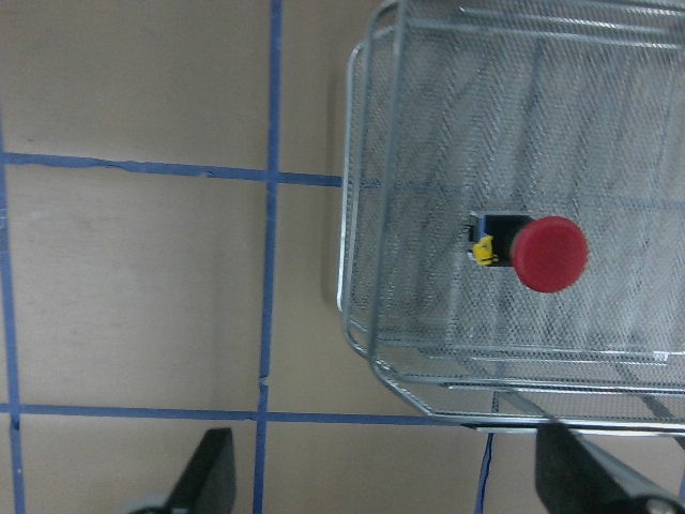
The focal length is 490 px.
Q1. Which of the surface at (545, 283) or the surface at (108, 195) is the shorter distance from the camera?
A1. The surface at (545, 283).

Q2. quick q: the surface at (31, 386) farther from cam than the surface at (477, 417)?
A2. Yes.

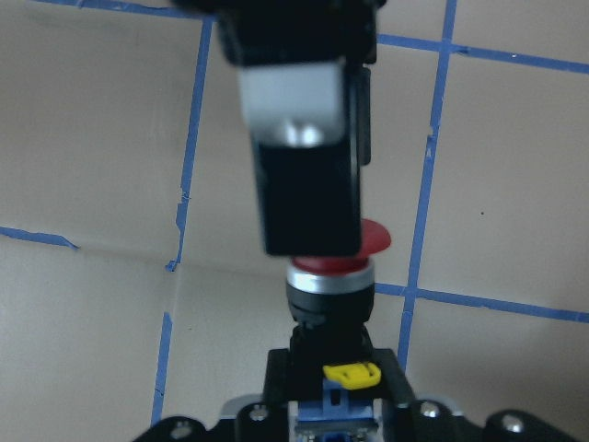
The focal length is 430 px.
Q3. Which of the surface at (150, 167) or the surface at (323, 321) is the shorter distance from the camera?
A3. The surface at (323, 321).

